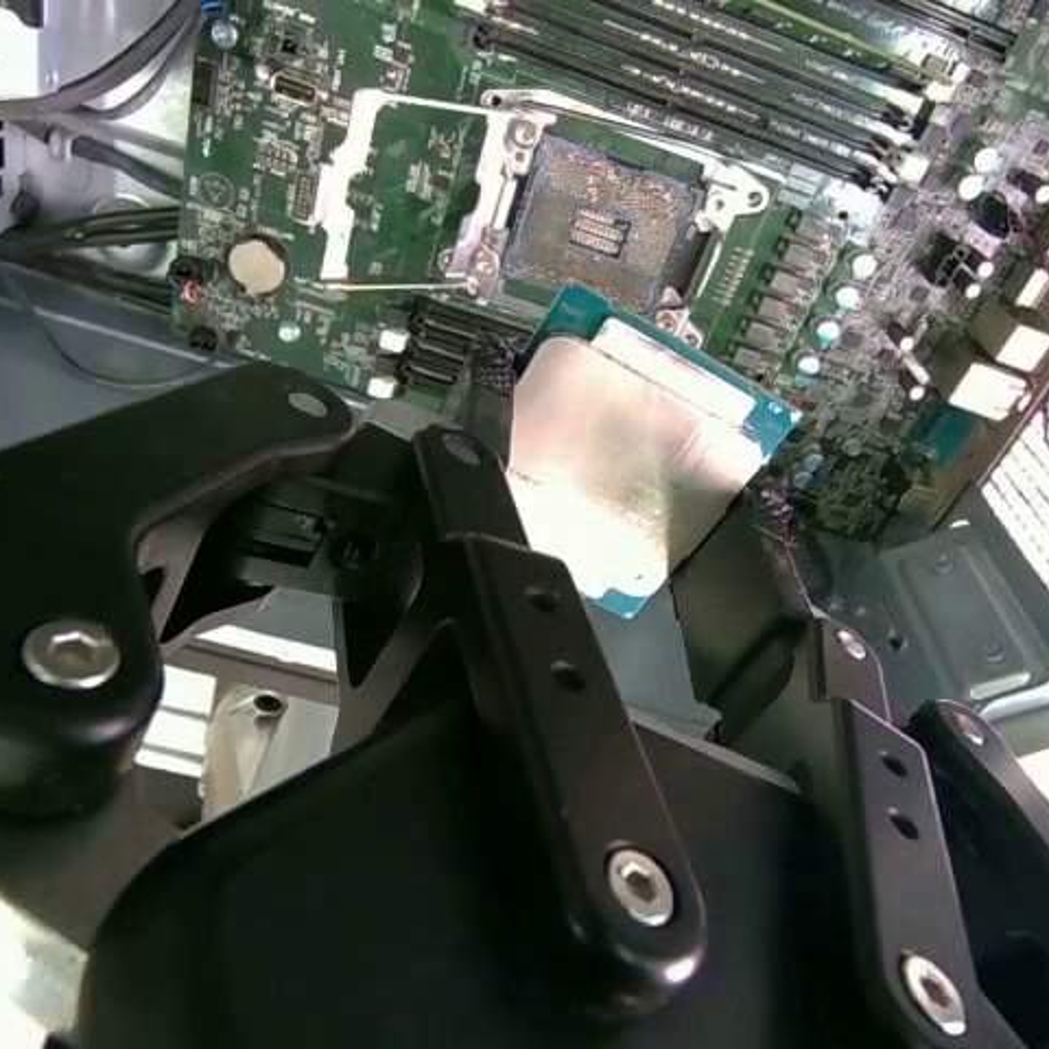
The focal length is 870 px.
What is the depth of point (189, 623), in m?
0.10
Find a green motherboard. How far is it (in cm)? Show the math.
Pixel: (772, 175)
Opposite edges: (178, 268), (1019, 268)
Apparent span = 1019 - 178 = 841 px
Actual span ~ 30.2 cm
Distance = focal length * actual span / apparent span = 870 * 30.2 / 841 = 31.2 cm
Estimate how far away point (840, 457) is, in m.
0.36
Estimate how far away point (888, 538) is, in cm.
36.8
